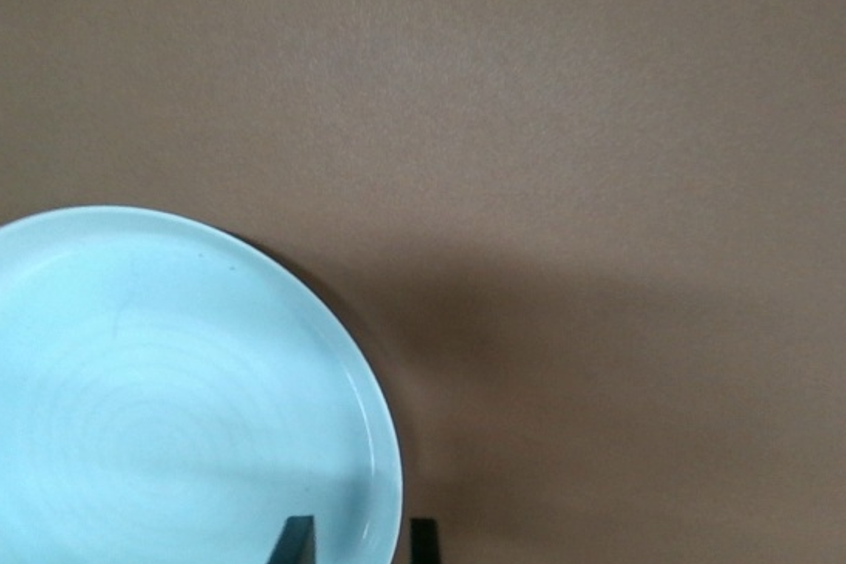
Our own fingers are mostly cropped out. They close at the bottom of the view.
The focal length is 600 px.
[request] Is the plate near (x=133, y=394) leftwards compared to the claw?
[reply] Yes.
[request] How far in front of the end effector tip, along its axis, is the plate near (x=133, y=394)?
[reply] Roughly 2 inches ahead of the tips.
